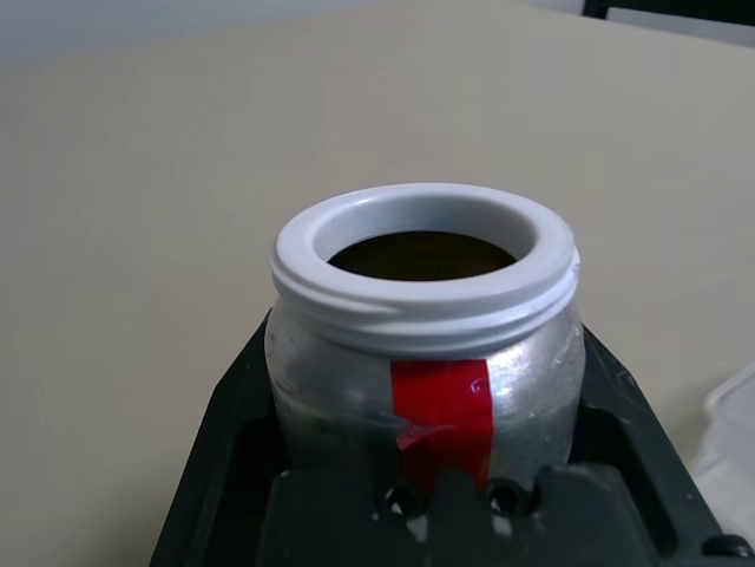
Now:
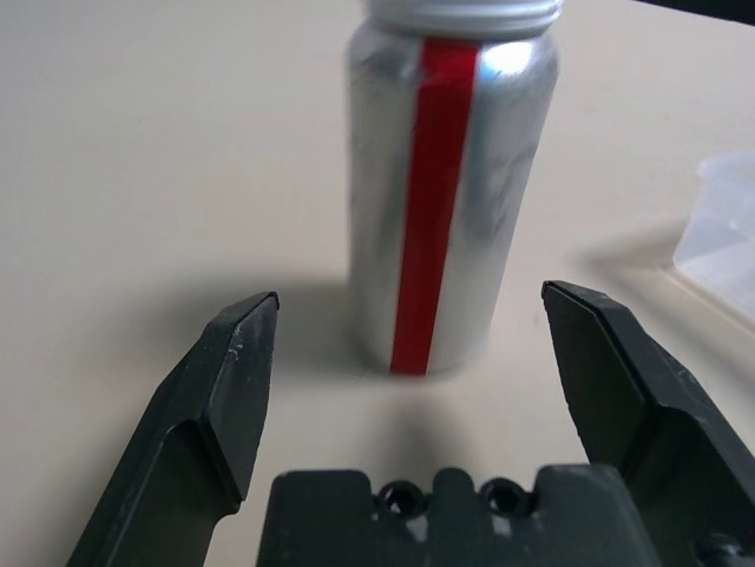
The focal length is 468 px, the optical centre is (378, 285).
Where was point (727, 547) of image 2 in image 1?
on the gripper
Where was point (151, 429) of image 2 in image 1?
on the gripper
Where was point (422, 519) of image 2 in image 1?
on the gripper
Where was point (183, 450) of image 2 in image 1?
on the gripper
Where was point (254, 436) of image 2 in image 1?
on the gripper
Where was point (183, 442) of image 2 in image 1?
on the gripper
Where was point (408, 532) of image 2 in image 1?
on the gripper
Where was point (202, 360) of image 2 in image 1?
on the gripper
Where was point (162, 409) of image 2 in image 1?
on the gripper
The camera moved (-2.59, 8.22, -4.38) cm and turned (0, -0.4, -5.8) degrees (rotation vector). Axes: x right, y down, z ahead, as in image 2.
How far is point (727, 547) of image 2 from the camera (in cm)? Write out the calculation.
In image 1: it moves with the camera, so can't triangulate
Depth ≈ 5.9 cm
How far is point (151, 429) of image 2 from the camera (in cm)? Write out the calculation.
In image 1: it moves with the camera, so can't triangulate
Depth ≈ 7.4 cm
